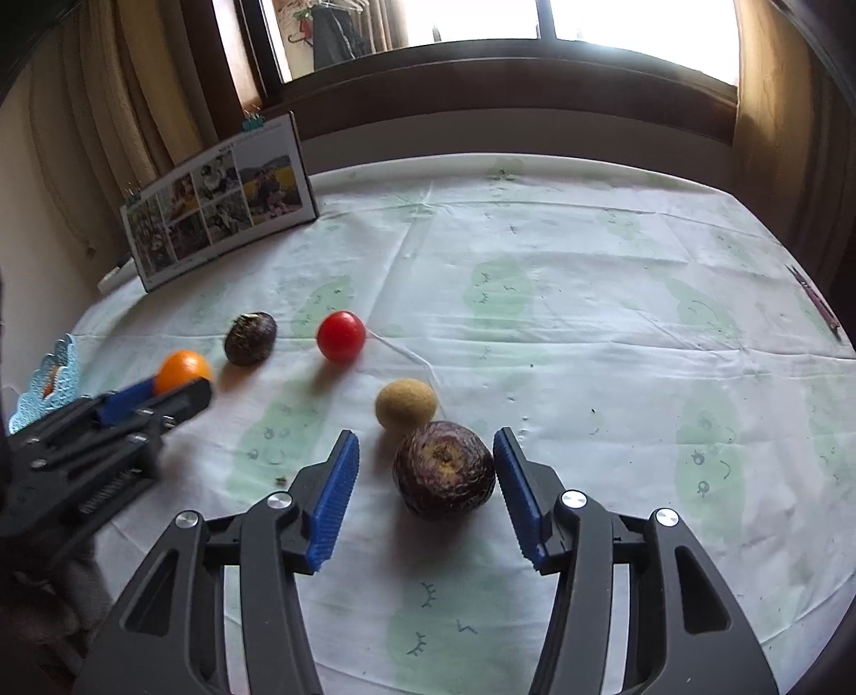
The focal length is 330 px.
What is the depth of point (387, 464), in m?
0.142
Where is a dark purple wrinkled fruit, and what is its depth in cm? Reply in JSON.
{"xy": [444, 469], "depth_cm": 10.7}
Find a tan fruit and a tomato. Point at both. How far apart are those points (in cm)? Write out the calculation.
Tan fruit: at (406, 403), depth ~ 13.8 cm
Tomato: at (341, 337), depth ~ 17.6 cm
Offset across the image ~ 4.9 cm
Depth offset = 17.6 - 13.8 = 3.8 cm
Straight-line distance = sqrt(offset across the image**2 + depth offset**2) = sqrt(4.9**2 + 3.8**2) = 6.2 cm
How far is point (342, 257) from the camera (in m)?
0.271
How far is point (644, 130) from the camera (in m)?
0.446
